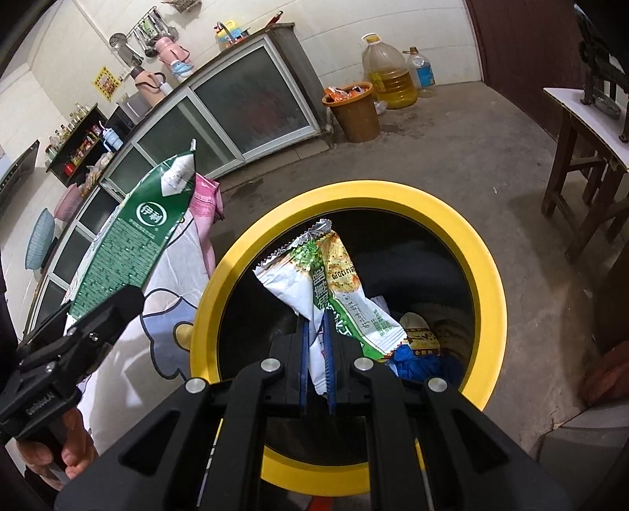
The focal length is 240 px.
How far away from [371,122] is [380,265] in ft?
3.42

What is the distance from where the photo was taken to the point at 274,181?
1262 mm

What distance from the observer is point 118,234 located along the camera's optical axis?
0.10 m

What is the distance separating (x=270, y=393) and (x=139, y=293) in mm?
95

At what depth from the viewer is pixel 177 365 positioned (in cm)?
20.8

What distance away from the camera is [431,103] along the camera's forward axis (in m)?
1.11

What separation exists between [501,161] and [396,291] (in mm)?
878

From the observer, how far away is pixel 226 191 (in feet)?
4.75

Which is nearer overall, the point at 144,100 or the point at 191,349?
the point at 191,349

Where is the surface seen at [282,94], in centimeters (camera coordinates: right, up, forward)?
(-15.3, 76.6, 96.0)

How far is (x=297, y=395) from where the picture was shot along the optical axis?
0.220 ft

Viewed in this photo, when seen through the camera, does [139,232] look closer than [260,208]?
Yes

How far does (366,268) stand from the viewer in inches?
12.26

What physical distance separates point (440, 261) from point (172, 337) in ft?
0.96

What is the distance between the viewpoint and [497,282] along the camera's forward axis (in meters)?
0.12

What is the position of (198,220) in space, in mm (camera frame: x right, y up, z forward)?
(-271, 82, 516)

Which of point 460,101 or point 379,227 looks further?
point 460,101

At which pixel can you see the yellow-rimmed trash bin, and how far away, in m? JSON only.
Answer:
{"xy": [488, 275], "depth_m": 0.129}
